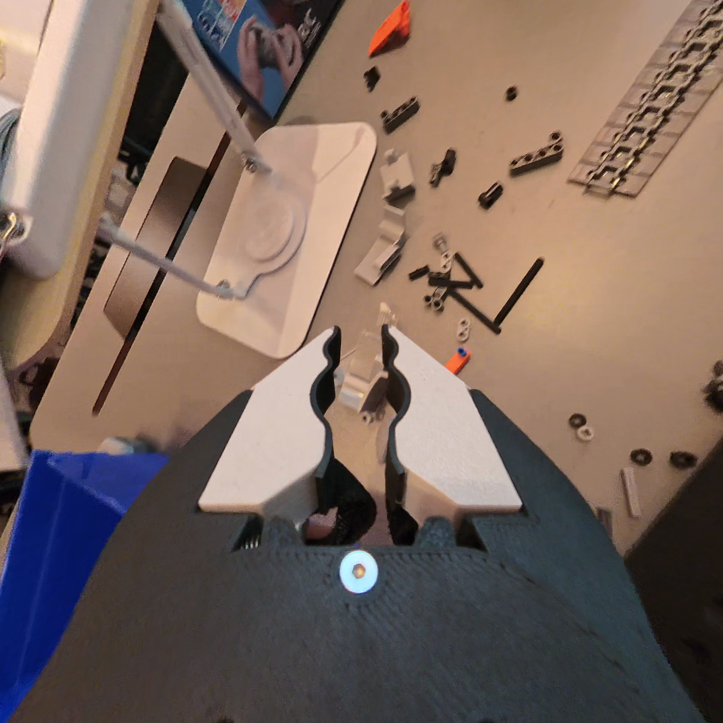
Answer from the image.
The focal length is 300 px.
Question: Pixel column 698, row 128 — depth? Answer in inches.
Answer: 6.5 inches.

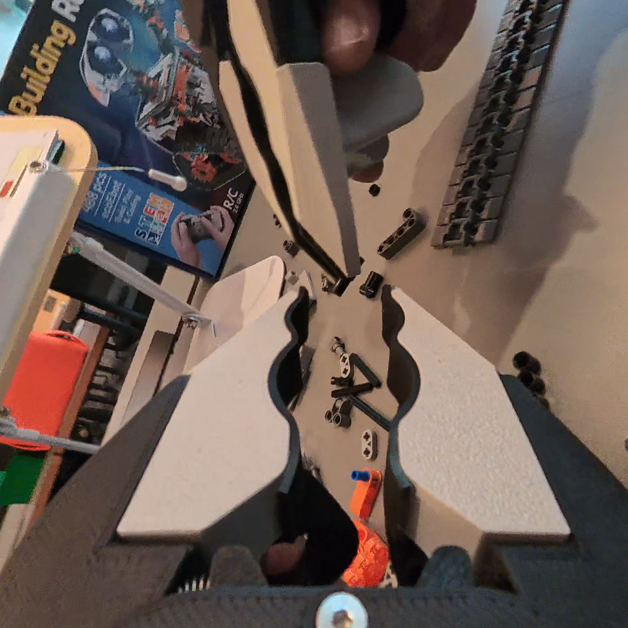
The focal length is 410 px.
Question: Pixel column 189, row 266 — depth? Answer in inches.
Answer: 18.2 inches.

